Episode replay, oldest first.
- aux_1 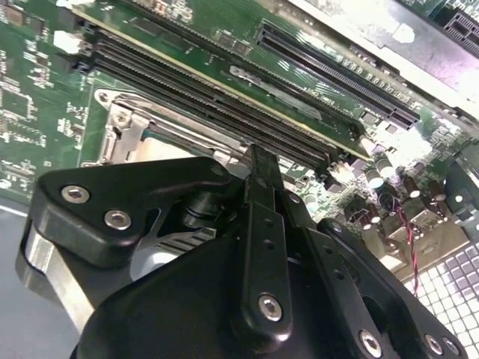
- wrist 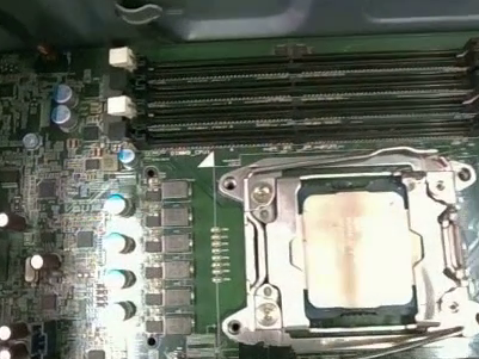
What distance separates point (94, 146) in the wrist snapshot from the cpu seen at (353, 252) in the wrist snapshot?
0.114 m.
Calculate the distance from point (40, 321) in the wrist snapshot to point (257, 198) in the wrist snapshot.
0.099 m.
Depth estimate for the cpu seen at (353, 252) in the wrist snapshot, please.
0.179 m.
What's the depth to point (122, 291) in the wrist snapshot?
0.187 m.
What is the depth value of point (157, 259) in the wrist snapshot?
0.188 m.
